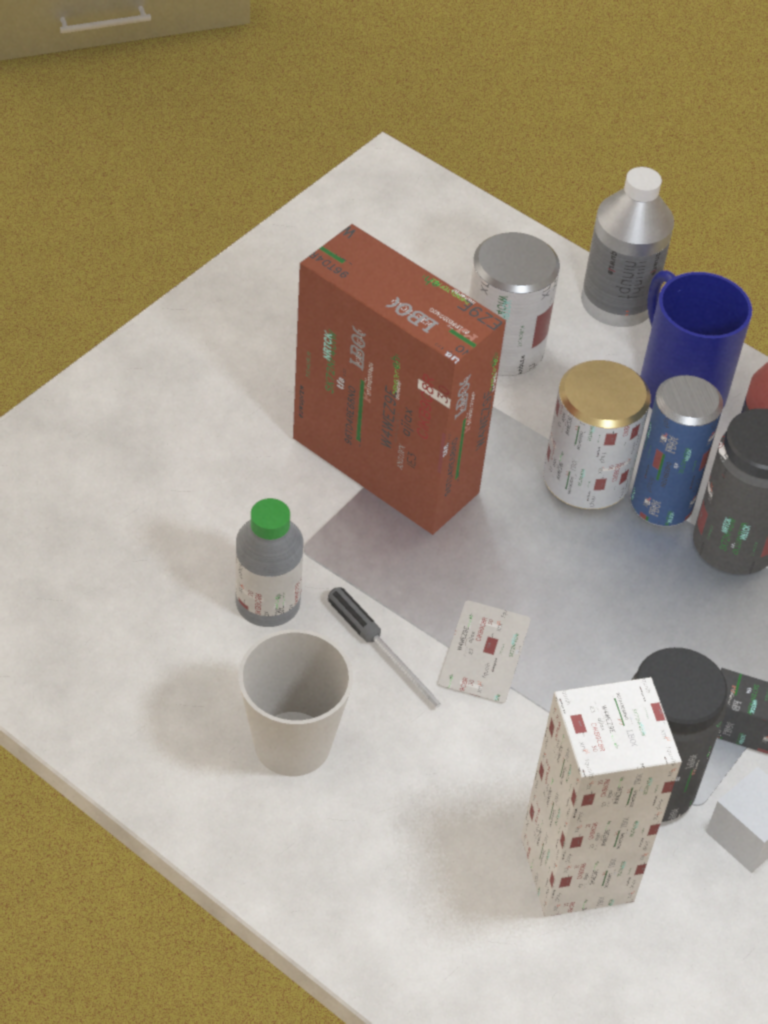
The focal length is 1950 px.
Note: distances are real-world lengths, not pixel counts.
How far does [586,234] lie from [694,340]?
161.6 cm

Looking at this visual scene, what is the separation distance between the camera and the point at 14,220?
314.6 cm

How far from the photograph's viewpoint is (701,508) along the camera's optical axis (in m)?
1.580

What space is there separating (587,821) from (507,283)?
1.732 ft

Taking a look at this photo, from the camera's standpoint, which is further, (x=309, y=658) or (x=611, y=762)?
(x=309, y=658)

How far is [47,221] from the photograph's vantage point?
3.149 meters

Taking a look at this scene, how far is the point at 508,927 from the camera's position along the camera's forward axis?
1384 mm

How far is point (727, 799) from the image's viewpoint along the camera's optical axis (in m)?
1.410

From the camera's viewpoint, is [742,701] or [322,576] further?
[322,576]

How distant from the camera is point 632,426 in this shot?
1.554 metres

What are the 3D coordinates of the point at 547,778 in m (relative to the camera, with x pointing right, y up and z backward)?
(0.111, -0.181, -1.331)

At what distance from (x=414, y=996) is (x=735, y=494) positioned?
46.3 centimetres

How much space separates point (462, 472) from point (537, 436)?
127 mm

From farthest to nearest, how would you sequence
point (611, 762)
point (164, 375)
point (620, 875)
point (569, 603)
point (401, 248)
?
point (401, 248) > point (164, 375) > point (569, 603) > point (620, 875) > point (611, 762)

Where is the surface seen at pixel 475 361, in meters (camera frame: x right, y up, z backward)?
(0.069, 0.113, -1.471)

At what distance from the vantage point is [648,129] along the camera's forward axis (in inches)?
133.39

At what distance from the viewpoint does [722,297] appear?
1680 millimetres
